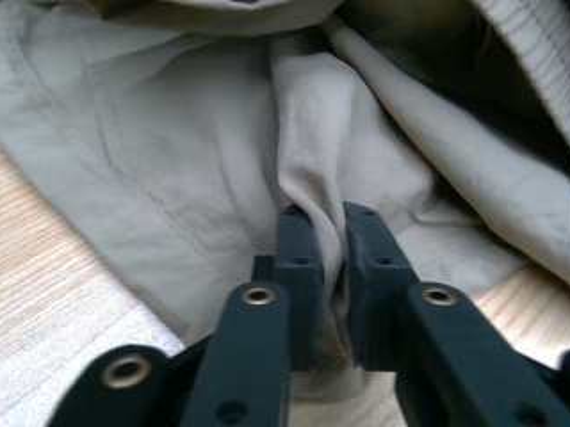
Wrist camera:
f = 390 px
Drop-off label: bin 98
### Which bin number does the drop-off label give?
The label gives bin 98.

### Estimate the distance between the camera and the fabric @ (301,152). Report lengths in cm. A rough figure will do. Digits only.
10

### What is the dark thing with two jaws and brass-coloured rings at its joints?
It is a robot gripper.

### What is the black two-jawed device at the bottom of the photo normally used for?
Gripping and holding things

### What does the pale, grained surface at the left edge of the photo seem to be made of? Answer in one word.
Wood

